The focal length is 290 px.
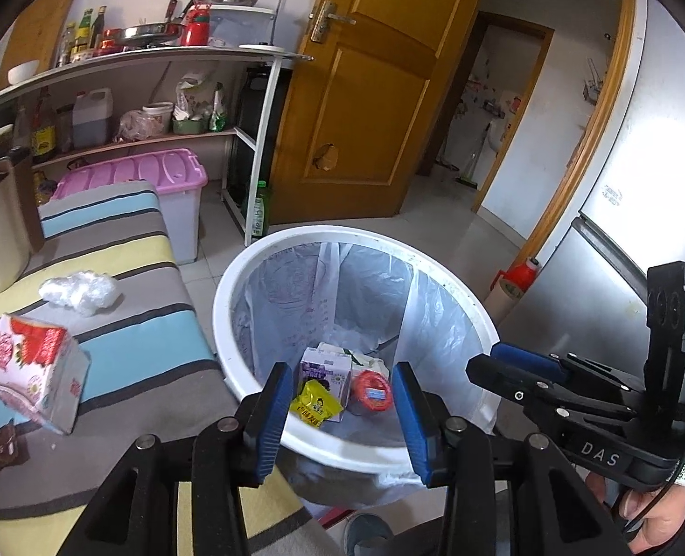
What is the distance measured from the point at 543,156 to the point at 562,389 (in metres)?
2.415

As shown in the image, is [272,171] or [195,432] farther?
[272,171]

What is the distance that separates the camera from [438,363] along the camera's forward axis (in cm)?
27.8

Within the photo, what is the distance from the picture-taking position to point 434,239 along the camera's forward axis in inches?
64.77

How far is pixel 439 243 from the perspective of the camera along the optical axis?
1.633m

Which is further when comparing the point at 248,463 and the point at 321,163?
the point at 321,163

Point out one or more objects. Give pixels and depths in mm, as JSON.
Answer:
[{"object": "yellow packet", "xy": [312, 405], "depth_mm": 263}, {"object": "red cup", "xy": [370, 390], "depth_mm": 287}, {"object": "bin", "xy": [236, 295], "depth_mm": 209}, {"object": "worktop", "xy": [128, 356], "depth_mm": 137}]

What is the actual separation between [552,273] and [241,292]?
0.664 m

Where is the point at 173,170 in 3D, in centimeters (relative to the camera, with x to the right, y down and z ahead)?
(-53.5, -35.0, 75.5)

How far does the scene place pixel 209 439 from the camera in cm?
6.5

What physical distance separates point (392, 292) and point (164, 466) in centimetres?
30.2

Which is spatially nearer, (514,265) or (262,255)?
(262,255)

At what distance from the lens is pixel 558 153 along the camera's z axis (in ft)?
5.260

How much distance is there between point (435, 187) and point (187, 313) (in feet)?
9.068

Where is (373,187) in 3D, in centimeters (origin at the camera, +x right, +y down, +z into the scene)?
(15.8, -46.7, 141.9)

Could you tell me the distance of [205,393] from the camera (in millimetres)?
140

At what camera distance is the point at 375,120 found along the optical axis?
113.9 cm

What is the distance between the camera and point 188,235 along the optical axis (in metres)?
0.835
